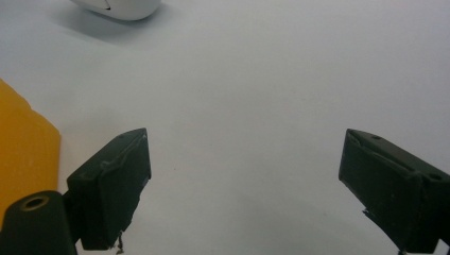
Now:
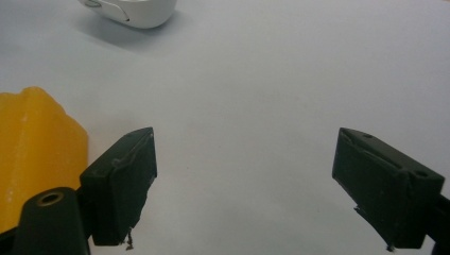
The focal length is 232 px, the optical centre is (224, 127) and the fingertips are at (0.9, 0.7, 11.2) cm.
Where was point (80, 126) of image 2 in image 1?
[49, 124]
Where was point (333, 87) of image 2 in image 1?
[336, 85]
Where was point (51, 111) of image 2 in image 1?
[10, 104]
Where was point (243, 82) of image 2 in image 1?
[237, 77]
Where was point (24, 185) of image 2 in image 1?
out of view
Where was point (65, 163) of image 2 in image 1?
[26, 164]
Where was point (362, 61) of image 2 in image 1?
[364, 57]
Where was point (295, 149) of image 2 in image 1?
[295, 149]
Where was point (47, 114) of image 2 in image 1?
[4, 107]
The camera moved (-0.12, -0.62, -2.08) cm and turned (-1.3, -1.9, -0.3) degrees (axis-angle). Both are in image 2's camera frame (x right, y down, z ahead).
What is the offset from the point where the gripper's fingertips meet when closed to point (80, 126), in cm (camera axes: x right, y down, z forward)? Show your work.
Same point in image 1: (49, 124)
Lens distortion: small
With the camera's turn undone = (49, 124) rotated by (1.3, 1.9, 0.3) degrees = (61, 118)
Parallax in x = 61 − 80 = -19 px
Pixels from centre = 61 − 224 = -163 px
Depth = (focal length × move right − pixels from centre × move ahead) / parallax = (232 × (-0.12) − (-163) × (-2.08)) / (-19) = (-27.84 − 339.04) / (-19) = -366.88 / (-19) = 19.3 cm
Right of the camera ≈ -12.2 cm
Down from the camera ≈ 0.0 cm
Offset = (right, down, depth) − fingertips = (-12.2, 0.0, 19.3) − (0.9, 0.7, 11.2) = (-13.1, -0.7, 8.1) cm
Between the fingers? no
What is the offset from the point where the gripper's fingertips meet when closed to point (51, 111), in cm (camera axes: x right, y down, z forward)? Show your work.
Same point in image 1: (10, 104)
Lens distortion: small
With the camera's turn undone = (10, 104) rotated by (1.3, 1.9, 0.3) degrees = (23, 98)
Parallax in x = 23 − 51 = -28 px
Pixels from centre = 23 − 224 = -201 px
Depth = (focal length × move right − pixels from centre × move ahead) / parallax = (232 × (-0.12) − (-201) × (-2.08)) / (-28) = (-27.84 − 418.08) / (-28) = -445.92 / (-28) = 15.9 cm
Right of the camera = (x − centre x) × depth / focal length = (51 − 224) × 15.9 / 232 = -11.9 cm
Down from the camera = (y − centre y) × depth / focal length = (111 − 127) × 15.9 / 232 = -1.1 cm
Offset = (right, down, depth) − fingertips = (-11.9, -1.1, 15.9) − (0.9, 0.7, 11.2) = (-12.8, -1.8, 4.7) cm
Between the fingers? no
